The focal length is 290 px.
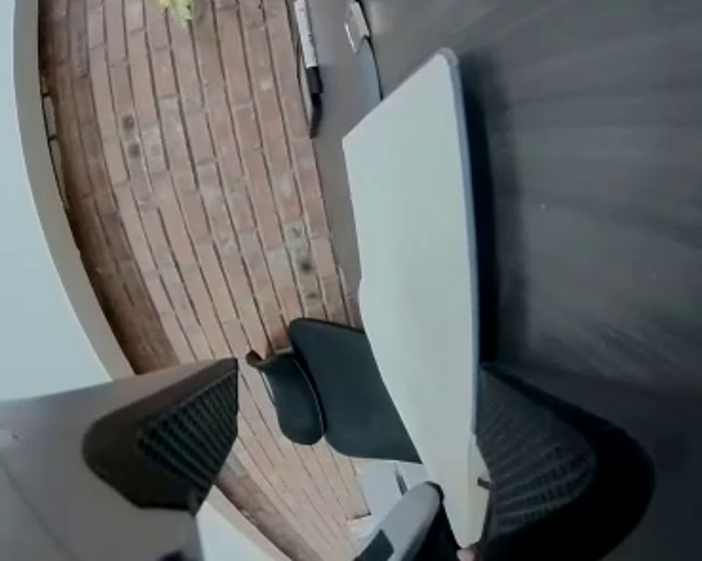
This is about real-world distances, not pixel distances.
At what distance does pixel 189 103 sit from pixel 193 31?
0.180m

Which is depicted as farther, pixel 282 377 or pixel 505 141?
pixel 282 377

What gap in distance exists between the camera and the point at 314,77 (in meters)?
0.328

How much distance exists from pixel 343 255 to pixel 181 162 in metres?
0.450

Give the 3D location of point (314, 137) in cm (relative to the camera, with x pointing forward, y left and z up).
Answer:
(58.3, 8.2, 31.4)

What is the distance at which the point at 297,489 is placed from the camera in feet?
3.840

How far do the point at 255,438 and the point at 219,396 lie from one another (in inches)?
43.54

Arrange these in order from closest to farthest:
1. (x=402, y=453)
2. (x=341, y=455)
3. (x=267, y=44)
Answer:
(x=267, y=44) < (x=402, y=453) < (x=341, y=455)

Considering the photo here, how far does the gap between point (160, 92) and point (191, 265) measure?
0.439m

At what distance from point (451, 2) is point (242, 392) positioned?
3.338 ft

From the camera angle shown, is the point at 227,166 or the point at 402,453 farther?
the point at 402,453

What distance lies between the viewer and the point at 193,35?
1.544ft

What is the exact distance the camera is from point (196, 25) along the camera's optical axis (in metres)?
0.462

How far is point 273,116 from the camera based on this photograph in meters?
0.588

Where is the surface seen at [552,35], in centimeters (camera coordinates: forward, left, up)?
(3.6, -4.0, 4.5)

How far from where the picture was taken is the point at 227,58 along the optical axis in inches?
20.12

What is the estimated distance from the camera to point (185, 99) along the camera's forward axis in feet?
1.752

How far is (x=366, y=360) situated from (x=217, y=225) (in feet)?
1.562

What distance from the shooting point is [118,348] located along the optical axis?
2.297 feet

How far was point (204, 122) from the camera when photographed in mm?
565

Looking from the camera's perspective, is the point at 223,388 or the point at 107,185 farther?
the point at 107,185

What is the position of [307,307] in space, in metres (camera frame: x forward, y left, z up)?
(0.805, 0.121, -0.076)

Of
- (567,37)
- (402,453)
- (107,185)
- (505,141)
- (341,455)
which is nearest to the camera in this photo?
(567,37)
